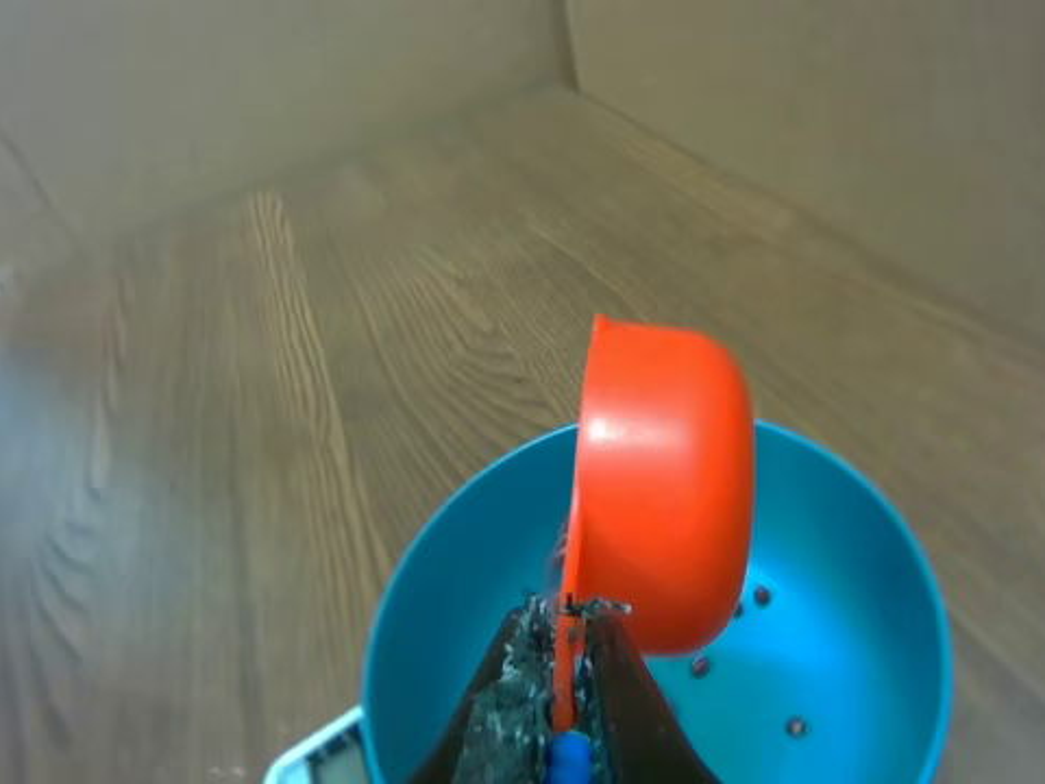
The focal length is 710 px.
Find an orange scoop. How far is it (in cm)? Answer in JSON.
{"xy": [662, 471], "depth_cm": 11.7}
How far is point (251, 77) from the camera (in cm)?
77.9
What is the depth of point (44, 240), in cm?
79.5
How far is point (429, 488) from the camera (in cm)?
40.5
